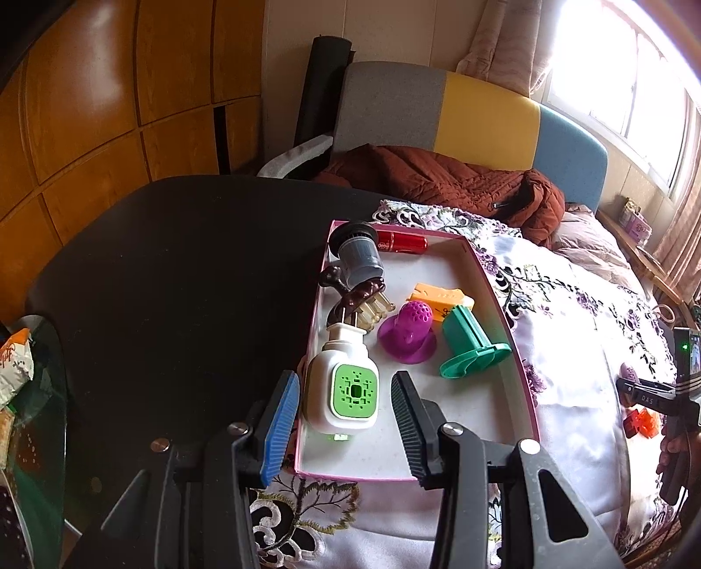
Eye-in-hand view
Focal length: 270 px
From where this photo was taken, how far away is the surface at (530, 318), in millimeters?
281 mm

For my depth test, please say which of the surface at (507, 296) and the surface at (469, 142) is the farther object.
The surface at (469, 142)

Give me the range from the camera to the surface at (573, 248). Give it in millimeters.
529 mm

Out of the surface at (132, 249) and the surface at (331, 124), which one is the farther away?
The surface at (331, 124)

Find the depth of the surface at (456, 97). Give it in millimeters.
666 mm

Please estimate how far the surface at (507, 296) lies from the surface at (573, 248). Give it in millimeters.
484 mm

